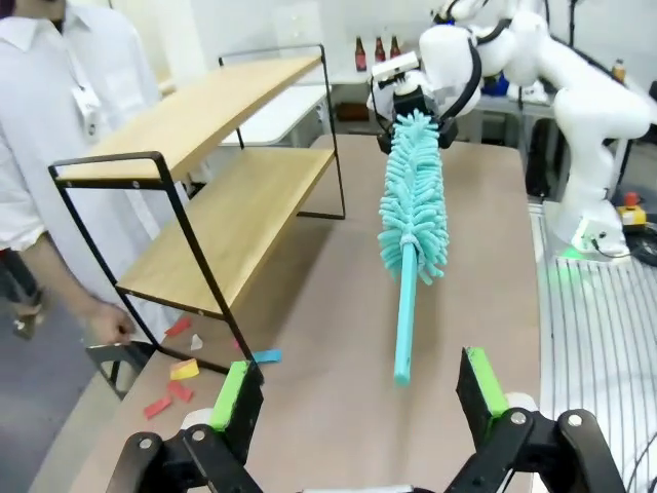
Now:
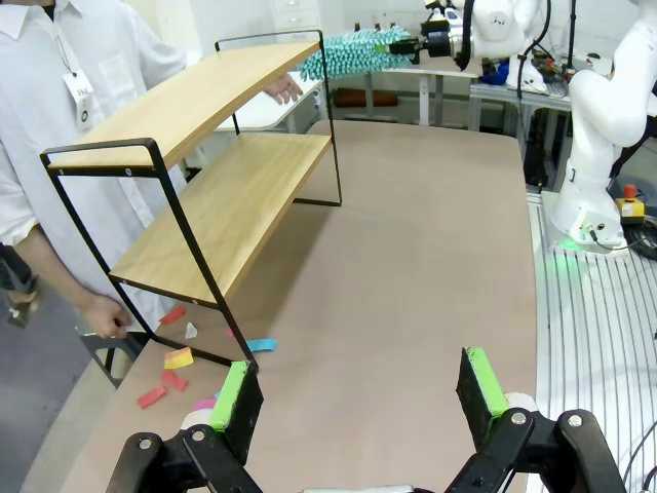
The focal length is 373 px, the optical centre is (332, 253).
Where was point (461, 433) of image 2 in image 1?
[465, 441]
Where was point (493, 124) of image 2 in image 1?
[495, 136]
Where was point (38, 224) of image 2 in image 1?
[46, 232]
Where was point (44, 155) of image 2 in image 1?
[52, 167]
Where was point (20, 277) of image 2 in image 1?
[25, 290]
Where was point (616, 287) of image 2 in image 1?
[619, 295]
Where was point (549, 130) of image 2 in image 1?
[551, 141]
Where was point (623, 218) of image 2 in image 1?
[625, 226]
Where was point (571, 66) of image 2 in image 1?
hidden
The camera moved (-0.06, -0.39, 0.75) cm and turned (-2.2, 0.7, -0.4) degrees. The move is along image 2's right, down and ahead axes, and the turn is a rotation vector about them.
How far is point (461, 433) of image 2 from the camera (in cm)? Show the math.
Same point in image 1: (465, 441)
Lens distortion: too large to triangulate
Depth by eye ≈ 41.0 cm
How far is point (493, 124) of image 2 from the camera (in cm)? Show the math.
Same point in image 1: (495, 136)
Lens distortion: too large to triangulate
Depth by eye ≈ 239.7 cm
